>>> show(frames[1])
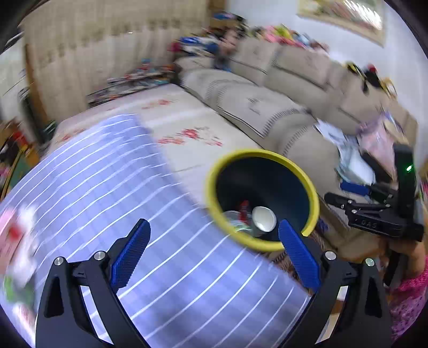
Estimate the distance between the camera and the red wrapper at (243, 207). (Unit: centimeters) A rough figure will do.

46

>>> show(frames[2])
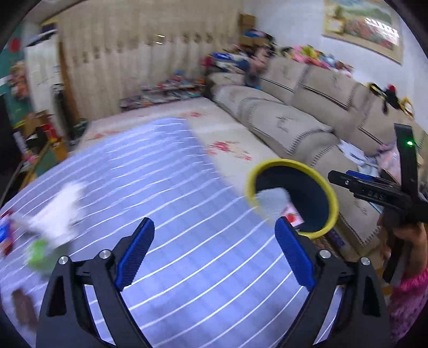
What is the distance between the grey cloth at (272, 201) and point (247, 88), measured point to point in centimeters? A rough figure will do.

174

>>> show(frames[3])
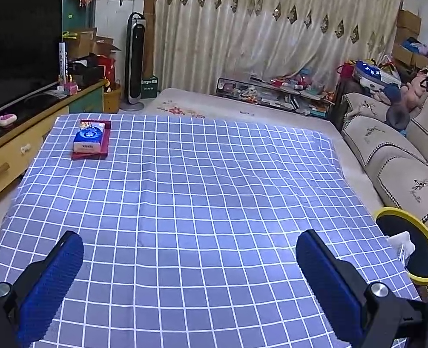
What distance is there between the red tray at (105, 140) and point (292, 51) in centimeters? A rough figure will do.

274

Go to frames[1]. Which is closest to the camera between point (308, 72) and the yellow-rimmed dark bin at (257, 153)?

yellow-rimmed dark bin at (257, 153)

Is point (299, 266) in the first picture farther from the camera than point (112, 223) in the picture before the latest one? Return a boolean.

false

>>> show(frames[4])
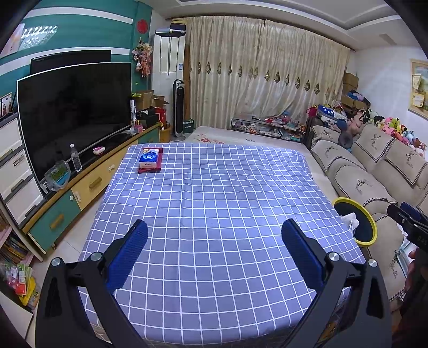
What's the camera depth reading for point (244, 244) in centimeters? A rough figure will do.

28

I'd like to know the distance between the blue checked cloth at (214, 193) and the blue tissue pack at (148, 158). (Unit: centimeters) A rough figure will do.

22

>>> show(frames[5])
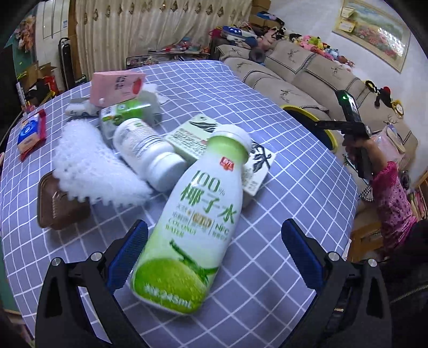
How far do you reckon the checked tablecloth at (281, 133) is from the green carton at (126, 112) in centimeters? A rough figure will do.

26

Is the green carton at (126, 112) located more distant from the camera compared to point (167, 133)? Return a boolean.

false

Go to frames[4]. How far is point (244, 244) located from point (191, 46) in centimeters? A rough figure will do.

312

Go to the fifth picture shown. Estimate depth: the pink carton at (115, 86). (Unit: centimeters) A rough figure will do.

17

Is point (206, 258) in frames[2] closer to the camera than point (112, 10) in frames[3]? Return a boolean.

true

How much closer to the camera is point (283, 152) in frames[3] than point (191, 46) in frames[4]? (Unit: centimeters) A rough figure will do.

165

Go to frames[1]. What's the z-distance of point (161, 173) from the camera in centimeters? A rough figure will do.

26

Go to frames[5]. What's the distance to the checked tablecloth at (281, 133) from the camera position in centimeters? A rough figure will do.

28

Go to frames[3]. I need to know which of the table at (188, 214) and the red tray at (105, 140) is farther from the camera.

red tray

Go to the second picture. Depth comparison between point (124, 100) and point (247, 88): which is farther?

point (124, 100)

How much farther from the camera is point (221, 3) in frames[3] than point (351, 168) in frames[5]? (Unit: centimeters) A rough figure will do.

165

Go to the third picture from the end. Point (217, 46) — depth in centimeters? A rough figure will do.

267

